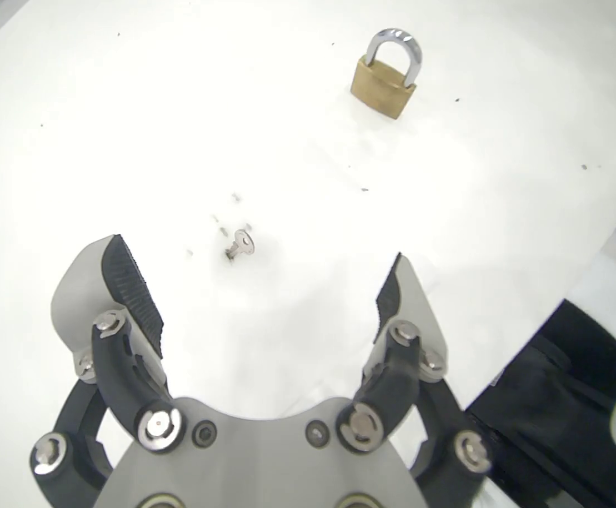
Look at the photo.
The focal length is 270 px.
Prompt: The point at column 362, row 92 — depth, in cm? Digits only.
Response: 20.6

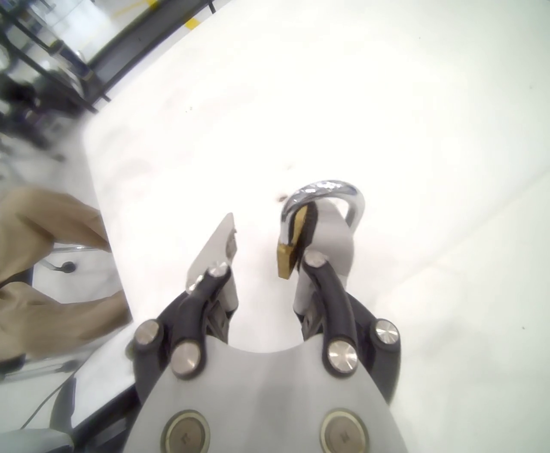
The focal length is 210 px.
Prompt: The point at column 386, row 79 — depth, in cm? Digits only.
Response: 20.0

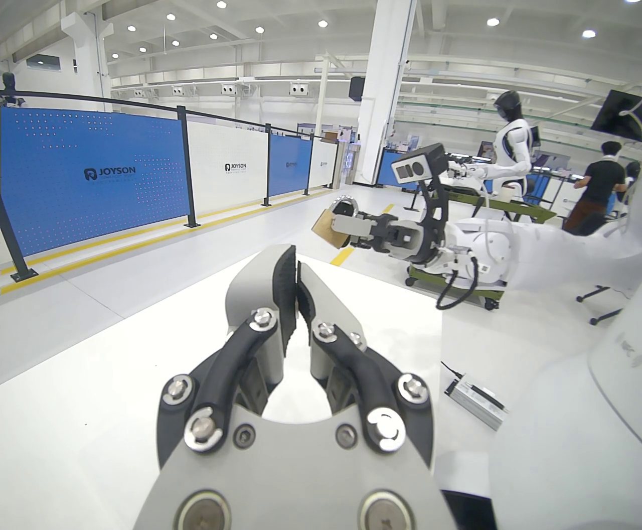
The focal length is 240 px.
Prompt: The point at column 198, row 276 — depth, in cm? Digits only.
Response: 176.2

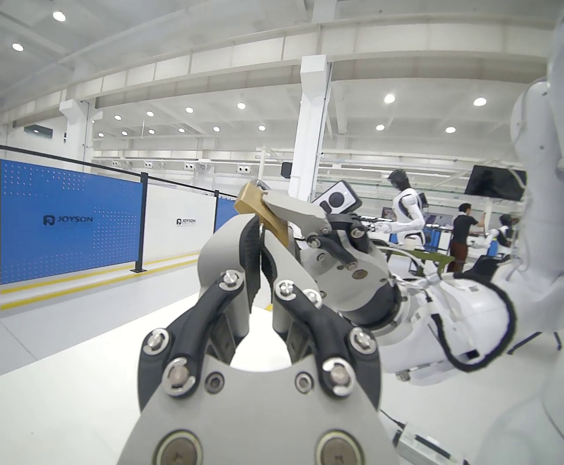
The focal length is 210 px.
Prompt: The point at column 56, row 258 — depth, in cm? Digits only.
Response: 169.0

